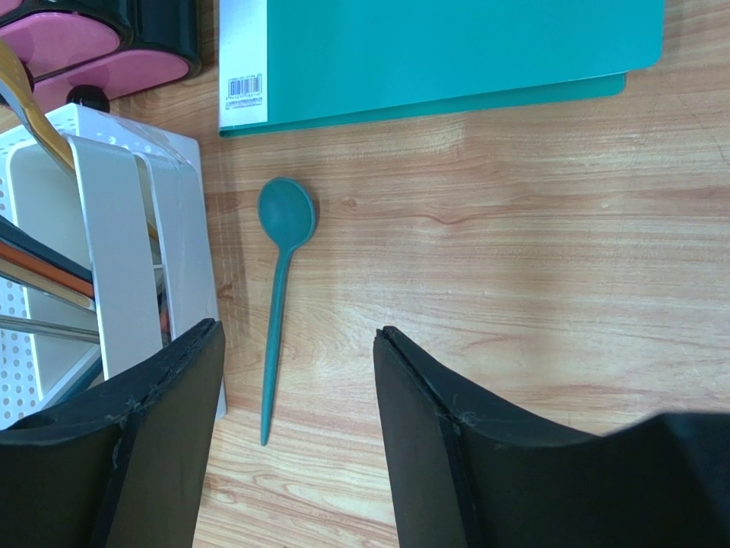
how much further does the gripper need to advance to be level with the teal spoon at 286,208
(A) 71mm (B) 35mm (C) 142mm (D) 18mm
C
